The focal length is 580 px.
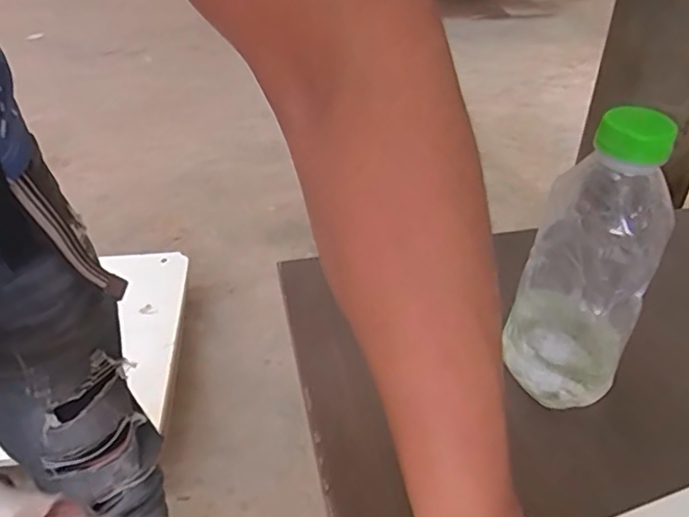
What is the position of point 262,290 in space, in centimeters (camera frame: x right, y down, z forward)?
(-20.6, 7.9, 146.9)

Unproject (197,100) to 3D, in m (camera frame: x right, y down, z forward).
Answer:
(-0.599, -0.644, 2.365)

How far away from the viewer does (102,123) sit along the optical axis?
210.2 centimetres

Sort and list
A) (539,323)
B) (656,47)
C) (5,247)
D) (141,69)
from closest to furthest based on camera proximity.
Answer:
(539,323), (5,247), (656,47), (141,69)

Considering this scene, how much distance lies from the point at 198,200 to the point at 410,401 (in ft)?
5.379

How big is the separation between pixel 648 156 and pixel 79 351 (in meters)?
0.524

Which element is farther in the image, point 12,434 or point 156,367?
point 156,367

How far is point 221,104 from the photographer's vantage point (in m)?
2.345

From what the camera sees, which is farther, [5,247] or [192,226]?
[192,226]

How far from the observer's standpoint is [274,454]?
3.744 feet

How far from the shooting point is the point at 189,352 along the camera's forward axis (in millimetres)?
1338

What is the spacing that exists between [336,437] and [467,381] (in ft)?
0.551

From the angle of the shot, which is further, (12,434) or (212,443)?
(212,443)

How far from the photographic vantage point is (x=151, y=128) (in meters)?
2.159

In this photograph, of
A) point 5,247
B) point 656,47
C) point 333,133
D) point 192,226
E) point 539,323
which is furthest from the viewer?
point 192,226

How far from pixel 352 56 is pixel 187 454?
1.059 meters

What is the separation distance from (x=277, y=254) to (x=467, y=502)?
1.344m

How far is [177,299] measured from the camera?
1.322m

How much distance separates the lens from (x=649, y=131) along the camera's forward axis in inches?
12.67

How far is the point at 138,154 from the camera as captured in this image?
78.98 inches

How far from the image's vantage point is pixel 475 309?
0.267 m

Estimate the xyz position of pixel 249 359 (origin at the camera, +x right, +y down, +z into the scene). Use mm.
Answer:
(-215, 228, 1328)

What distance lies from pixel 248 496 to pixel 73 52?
2068mm
